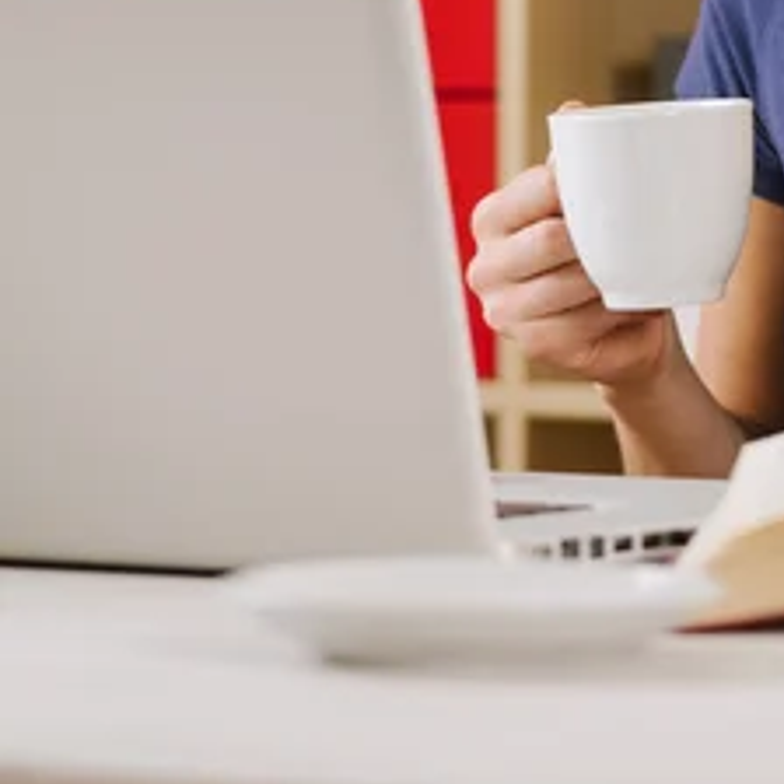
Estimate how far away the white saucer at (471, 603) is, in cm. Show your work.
Edges: (244, 612), (710, 597)
Real size ≈ 12.5 cm
Apparent size = √((710 − 244)² + (612 − 597)²) = 466 px
Focal length ≈ 5640 px
Depth = focal length × real size ÷ apparent size = 5640 × 12.5 ÷ 466 = 151.3 cm
